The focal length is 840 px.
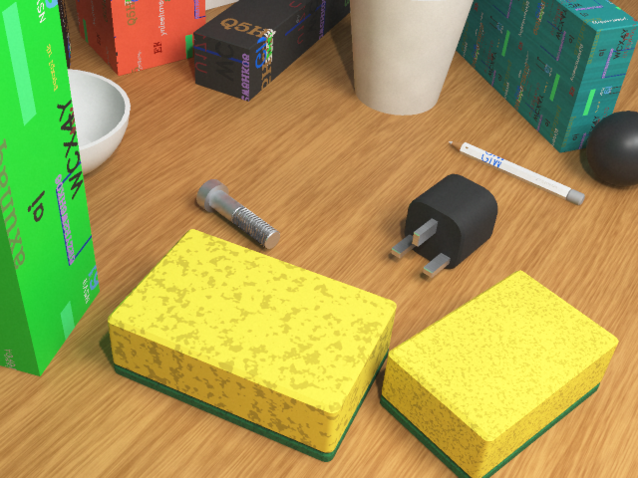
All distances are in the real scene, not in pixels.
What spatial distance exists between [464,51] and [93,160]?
1.039ft

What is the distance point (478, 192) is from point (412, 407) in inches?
5.64

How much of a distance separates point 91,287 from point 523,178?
278 millimetres

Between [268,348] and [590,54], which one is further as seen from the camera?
[590,54]

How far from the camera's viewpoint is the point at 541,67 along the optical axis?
1.875 ft

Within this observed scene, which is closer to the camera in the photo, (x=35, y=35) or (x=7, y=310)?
(x=35, y=35)

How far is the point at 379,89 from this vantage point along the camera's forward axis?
0.584 meters

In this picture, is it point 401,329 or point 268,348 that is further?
point 401,329

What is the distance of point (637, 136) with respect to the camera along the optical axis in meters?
0.515

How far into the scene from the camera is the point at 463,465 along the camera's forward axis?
0.365 m

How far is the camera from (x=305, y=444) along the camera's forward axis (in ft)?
1.223

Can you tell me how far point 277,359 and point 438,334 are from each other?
7.6 centimetres

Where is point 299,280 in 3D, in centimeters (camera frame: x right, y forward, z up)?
(-0.9, 40.6, -2.0)

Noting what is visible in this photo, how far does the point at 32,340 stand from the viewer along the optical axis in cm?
38.2

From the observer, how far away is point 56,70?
13.73 inches

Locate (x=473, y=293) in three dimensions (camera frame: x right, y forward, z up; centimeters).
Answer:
(8.5, 46.2, -3.0)

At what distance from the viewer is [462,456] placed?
1.189 feet

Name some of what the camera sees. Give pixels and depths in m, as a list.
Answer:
- pencil (519, 172): 0.541 m
- bolt (235, 213): 0.481 m
